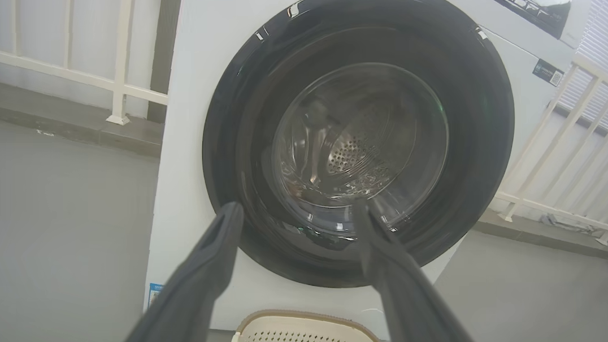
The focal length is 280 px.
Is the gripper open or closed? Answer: Open
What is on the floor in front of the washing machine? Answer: A pale basket with holes
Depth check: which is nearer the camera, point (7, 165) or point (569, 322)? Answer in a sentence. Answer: The nearer to the camera, of point (7, 165) and point (569, 322), is point (7, 165).
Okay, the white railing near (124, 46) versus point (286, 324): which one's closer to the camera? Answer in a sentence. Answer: The nearer to the camera, of the white railing near (124, 46) and point (286, 324), is point (286, 324).
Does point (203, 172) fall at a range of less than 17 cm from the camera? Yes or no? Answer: no
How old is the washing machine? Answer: Can't tell from the photo
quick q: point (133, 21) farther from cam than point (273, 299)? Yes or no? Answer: yes
